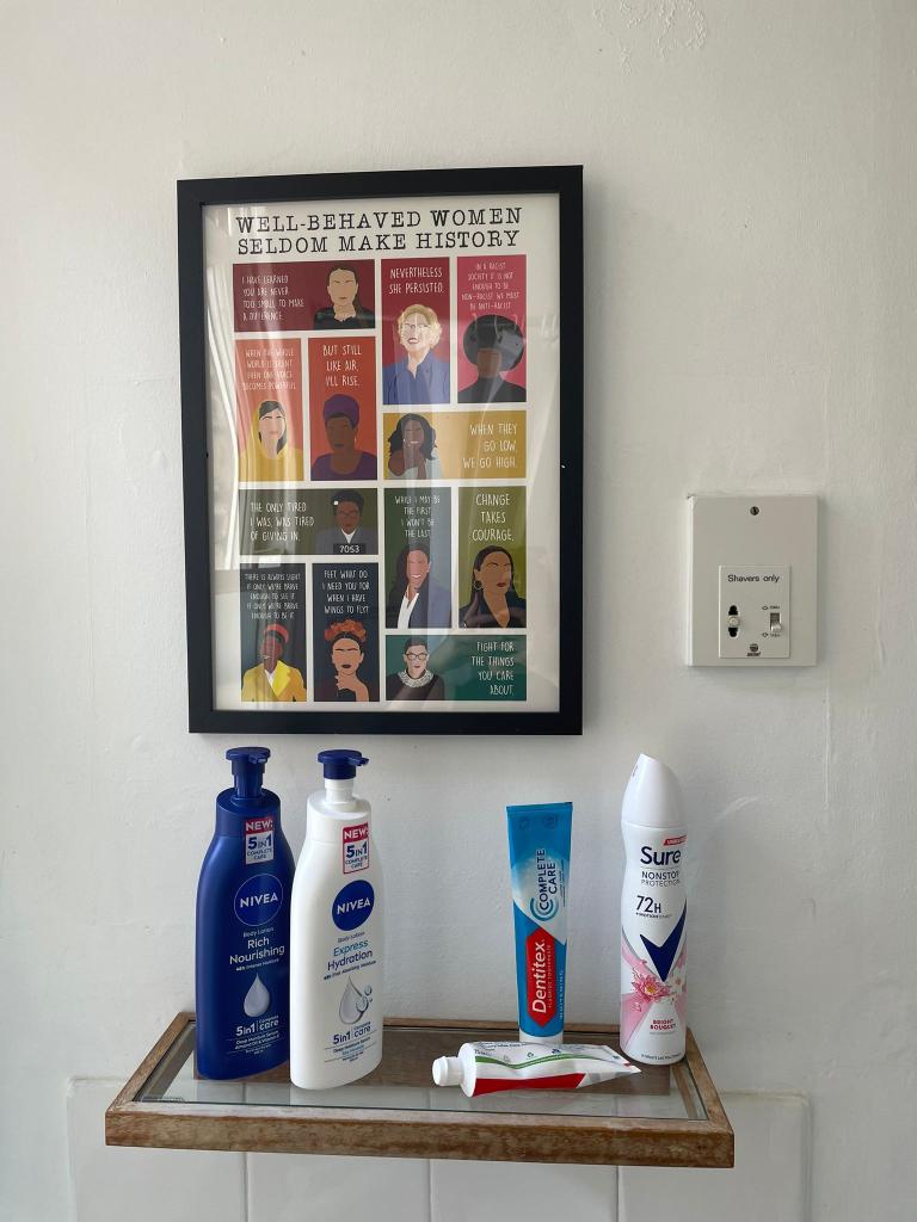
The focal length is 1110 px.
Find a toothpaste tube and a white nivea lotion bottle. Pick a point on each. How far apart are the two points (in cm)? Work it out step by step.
Toothpaste tube: pixel (541, 917), depth ≈ 74.9 cm
White nivea lotion bottle: pixel (337, 936), depth ≈ 71.1 cm
Gap across the image ≈ 13.4 cm
Depth gap = 74.9 - 71.1 = 3.8 cm
Total distance = √(gap across the image² + depth gap²) = √(13.4² + 3.8²) = 13.9 cm
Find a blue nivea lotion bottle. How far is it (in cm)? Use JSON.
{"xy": [244, 930], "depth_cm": 72.7}
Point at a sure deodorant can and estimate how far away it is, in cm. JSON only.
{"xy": [653, 917], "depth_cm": 73.5}
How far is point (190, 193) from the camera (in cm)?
79.3
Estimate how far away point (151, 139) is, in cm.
80.4
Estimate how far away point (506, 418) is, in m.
0.785
